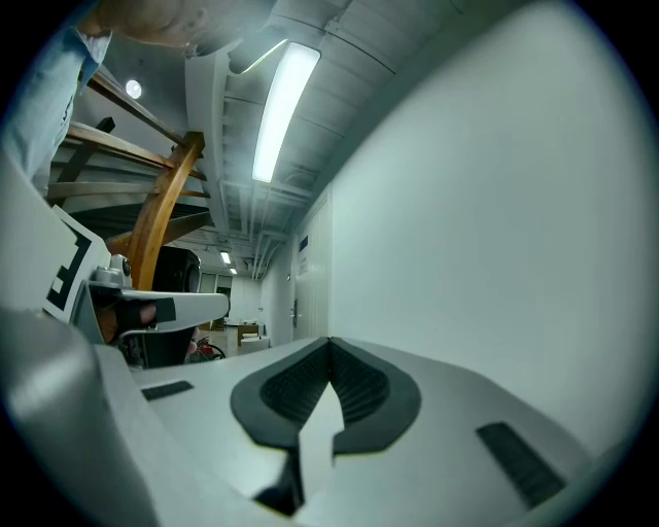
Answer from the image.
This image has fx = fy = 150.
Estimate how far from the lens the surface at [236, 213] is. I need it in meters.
approximately 1.743 meters

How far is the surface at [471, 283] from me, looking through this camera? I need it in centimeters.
approximately 29.5 centimeters

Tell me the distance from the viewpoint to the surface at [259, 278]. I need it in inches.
approximately 123.7 inches

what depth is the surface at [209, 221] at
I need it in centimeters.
approximately 159.1 centimeters

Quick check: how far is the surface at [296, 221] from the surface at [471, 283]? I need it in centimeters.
approximately 161.0 centimeters

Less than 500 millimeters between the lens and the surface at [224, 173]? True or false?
false

